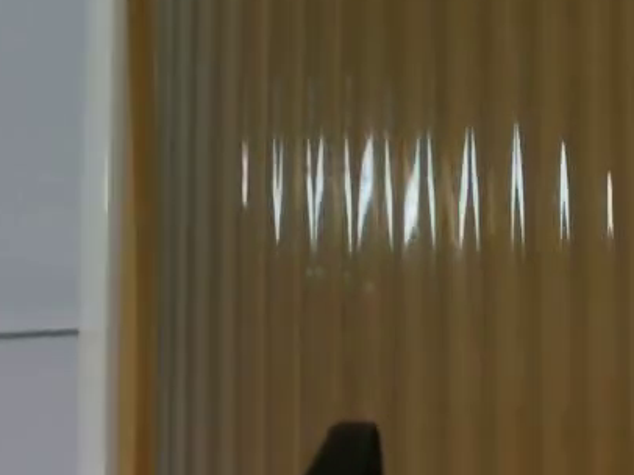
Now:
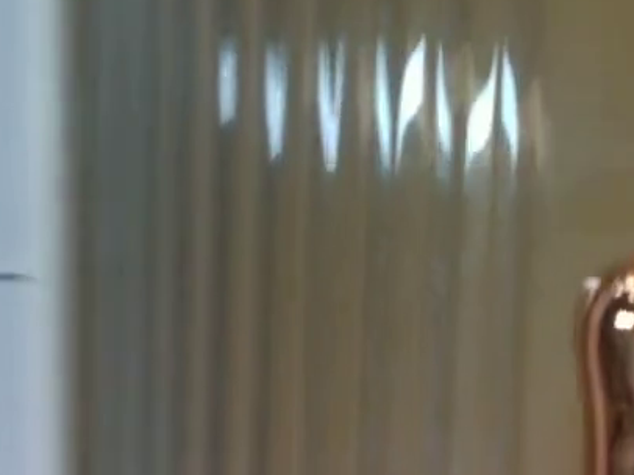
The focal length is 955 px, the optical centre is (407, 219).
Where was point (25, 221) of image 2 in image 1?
[54, 283]
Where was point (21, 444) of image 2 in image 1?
out of view
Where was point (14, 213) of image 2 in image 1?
[45, 277]
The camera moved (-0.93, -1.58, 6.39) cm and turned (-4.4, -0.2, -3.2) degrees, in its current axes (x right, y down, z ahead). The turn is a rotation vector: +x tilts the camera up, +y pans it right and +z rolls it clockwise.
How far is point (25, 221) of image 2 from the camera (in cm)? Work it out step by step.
Same point in image 1: (54, 283)
Lens distortion: small
Corrected for the turn = (54, 283) rotated by (4.4, 0.2, 3.2) degrees = (57, 190)
Shift in x = 57 - 25 = 32 px
Pixels from centre = 57 - 407 = -350 px
Depth = (focal length * move right - pixels from centre * move ahead) / shift = (955 * (-0.93) - (-350) * 6.39) / 32 = (-888.15 - (-2236.5)) / 32 = 1348.35 / 32 = 42.1 cm
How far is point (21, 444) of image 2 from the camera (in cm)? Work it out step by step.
Same point in image 1: out of view, so can't triangulate
Estimated depth: about 43.4 cm
